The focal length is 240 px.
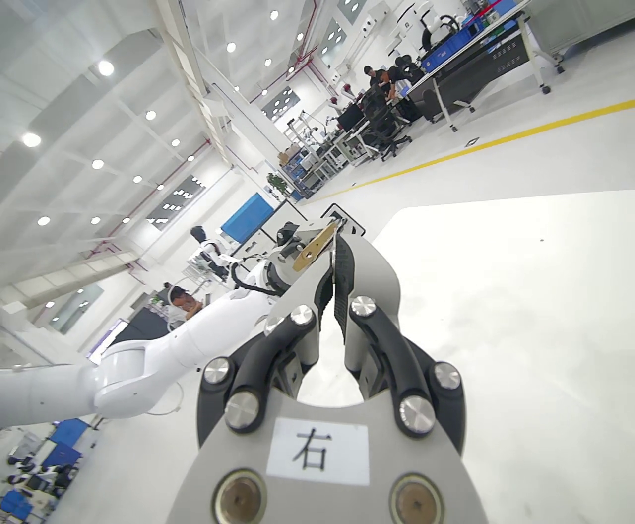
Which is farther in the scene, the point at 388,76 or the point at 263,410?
the point at 388,76

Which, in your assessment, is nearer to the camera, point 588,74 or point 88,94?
point 588,74

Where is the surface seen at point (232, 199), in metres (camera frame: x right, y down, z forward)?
(-2.514, -1.263, 6.108)

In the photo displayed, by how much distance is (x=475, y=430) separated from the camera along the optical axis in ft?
0.759

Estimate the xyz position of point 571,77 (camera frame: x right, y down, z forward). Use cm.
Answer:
(190.4, -134.8, 174.4)

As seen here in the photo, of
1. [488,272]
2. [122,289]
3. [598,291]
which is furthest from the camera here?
[122,289]

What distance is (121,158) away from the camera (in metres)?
4.095

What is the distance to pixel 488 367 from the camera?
26.4cm

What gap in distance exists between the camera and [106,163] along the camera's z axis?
3844mm

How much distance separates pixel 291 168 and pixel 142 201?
381.3 centimetres

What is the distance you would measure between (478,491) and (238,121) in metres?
5.764

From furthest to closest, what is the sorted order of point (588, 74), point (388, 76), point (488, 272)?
point (388, 76) > point (588, 74) > point (488, 272)

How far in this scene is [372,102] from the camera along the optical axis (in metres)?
3.831

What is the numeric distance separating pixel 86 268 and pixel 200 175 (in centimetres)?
327.5

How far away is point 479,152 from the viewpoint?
6.672 feet

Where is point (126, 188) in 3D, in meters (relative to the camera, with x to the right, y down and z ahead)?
(-4.352, -1.257, 4.751)

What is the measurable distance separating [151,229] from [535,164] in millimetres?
7076

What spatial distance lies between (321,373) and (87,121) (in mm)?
4787

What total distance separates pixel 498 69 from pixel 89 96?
487.4 centimetres

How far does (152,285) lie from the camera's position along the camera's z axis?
18.405 ft

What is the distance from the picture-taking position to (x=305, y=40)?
5.583 meters

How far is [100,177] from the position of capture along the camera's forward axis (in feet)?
12.946
